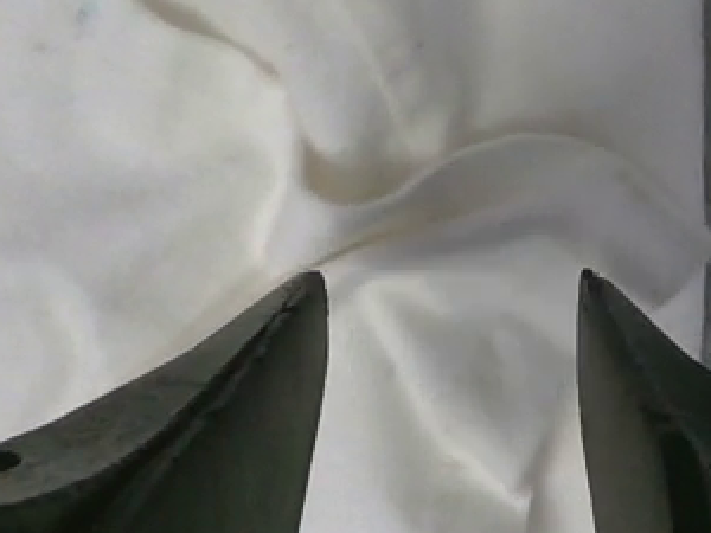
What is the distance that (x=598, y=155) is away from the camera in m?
0.151

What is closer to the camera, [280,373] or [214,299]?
[280,373]

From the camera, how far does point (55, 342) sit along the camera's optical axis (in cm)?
22.2

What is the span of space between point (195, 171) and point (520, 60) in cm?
7.2

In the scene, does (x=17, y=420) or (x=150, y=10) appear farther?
(x=17, y=420)

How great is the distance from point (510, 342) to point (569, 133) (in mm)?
45

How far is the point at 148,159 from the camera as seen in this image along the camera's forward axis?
0.625ft

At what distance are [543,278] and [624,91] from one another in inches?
1.49

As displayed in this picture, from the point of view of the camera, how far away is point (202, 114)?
181 mm

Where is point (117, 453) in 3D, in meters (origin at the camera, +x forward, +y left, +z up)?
(0.083, 0.020, -0.015)

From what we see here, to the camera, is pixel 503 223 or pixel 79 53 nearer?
pixel 503 223

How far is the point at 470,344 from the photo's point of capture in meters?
0.180

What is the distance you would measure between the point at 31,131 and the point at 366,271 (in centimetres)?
7.7

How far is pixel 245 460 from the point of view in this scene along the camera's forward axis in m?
0.105

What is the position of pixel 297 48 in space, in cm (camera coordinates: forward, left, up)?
(14.8, 0.9, 3.5)

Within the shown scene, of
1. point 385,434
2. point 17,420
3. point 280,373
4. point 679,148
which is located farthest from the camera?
point 17,420

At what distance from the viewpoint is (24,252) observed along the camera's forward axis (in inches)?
8.33

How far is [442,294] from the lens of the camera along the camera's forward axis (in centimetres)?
17.4

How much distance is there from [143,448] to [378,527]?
0.136 meters

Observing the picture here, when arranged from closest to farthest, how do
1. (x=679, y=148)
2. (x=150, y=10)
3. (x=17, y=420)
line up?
1. (x=679, y=148)
2. (x=150, y=10)
3. (x=17, y=420)

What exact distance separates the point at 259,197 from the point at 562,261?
0.061 meters

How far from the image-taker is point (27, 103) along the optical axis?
193 millimetres

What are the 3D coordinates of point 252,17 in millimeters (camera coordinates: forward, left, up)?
(148, 16, 40)
